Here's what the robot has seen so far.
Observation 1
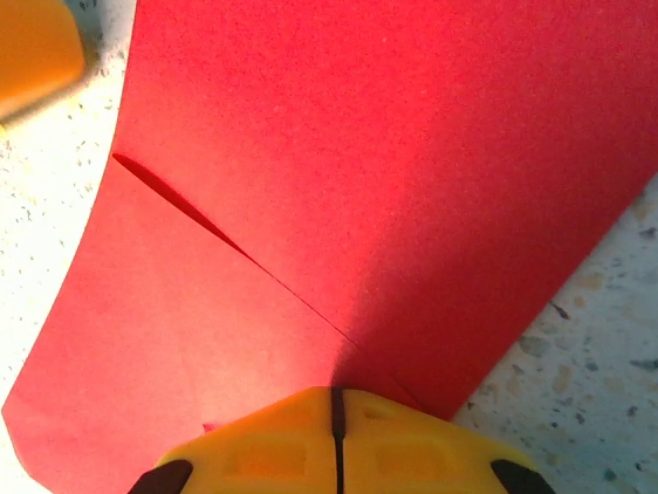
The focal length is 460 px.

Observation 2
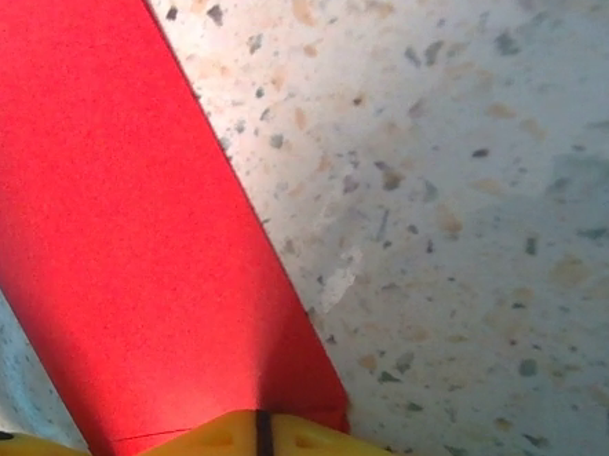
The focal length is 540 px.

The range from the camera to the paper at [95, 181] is 10.0 cm.
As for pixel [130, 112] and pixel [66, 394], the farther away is pixel [66, 394].
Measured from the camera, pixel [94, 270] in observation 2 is 11.1 cm away.
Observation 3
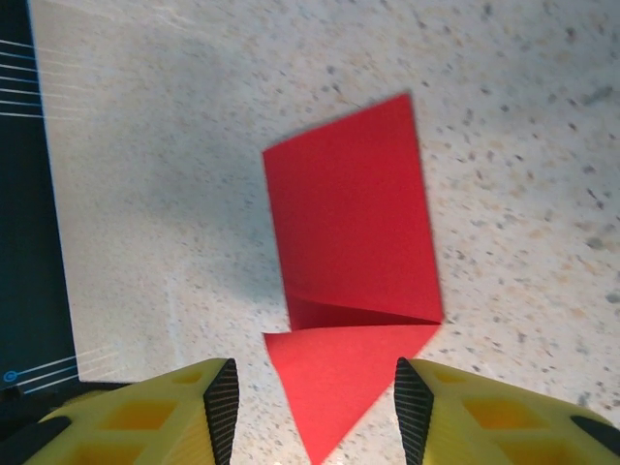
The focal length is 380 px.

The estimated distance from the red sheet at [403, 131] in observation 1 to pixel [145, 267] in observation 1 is 7.8 cm.
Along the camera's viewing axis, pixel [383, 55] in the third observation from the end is 6.9 cm out.
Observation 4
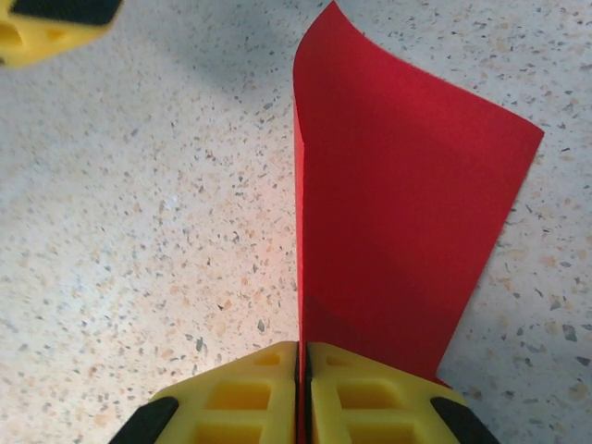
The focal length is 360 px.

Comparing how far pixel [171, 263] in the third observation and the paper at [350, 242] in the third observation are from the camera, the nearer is the paper at [350, 242] in the third observation.
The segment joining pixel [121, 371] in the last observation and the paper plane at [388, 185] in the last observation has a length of 13.2 cm.
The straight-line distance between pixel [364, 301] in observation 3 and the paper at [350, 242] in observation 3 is 2.9 cm.
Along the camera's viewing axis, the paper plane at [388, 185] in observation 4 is 14.0 cm out.
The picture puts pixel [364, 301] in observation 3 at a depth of 18.3 cm.
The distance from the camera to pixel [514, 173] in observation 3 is 13.0 cm.
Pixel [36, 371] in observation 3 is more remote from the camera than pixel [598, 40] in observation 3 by 52.5 cm.
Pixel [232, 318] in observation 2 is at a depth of 9.0 cm.
